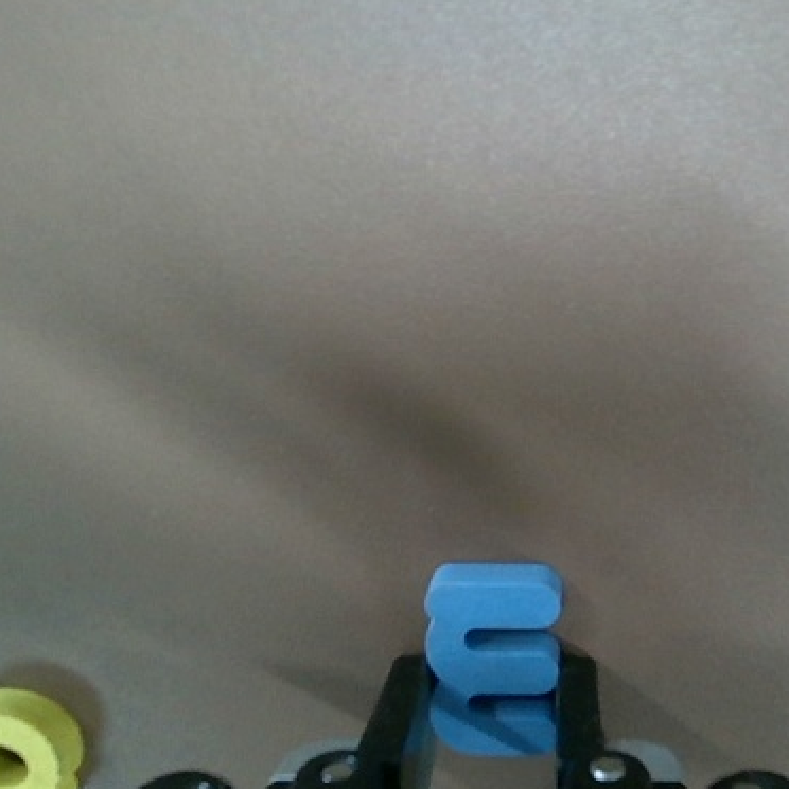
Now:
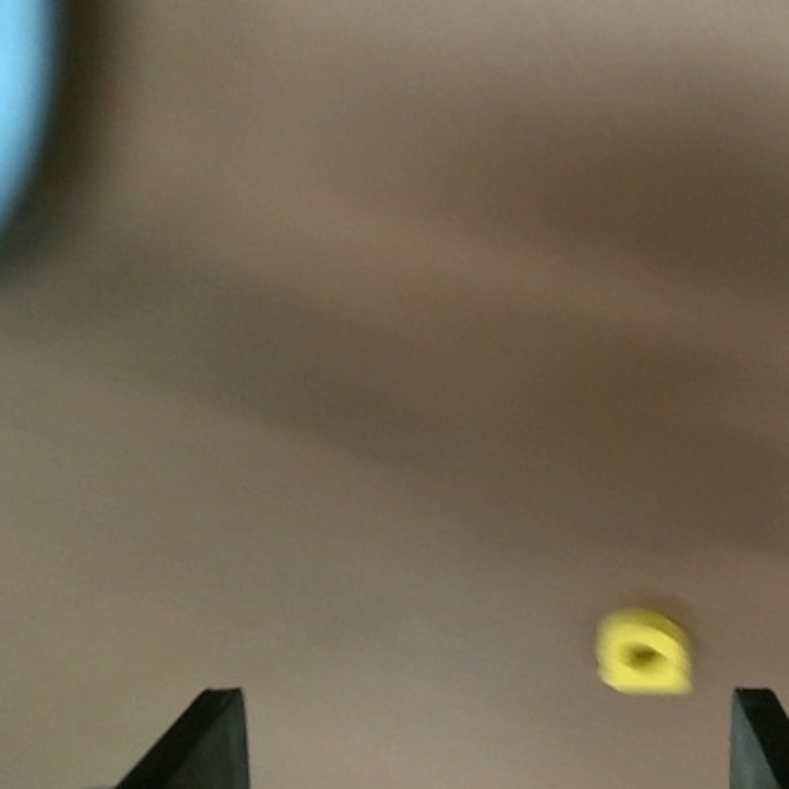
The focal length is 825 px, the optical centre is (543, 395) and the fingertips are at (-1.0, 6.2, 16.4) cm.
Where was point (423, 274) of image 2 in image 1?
out of view
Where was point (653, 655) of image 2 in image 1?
[14, 763]
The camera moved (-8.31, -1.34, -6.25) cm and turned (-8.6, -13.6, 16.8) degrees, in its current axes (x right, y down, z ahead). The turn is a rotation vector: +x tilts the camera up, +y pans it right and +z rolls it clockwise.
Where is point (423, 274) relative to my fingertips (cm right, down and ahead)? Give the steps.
Match in image 1: out of view, so can't triangulate
Estimated depth ≈ 20.7 cm
Right of the camera = (x - centre x) * depth / focal length = (423 - 543) * 20.7 / 825 = -3.0 cm
Down from the camera = (y - centre y) * depth / focal length = (274 - 395) * 20.7 / 825 = -3.0 cm
From the fingertips = (right, down, depth) - fingertips = (-3.0, -3.0, 20.7) - (-1.0, 6.2, 16.4) = (-2.0, -9.2, 4.3) cm
Is that point where the fingertips would close? no
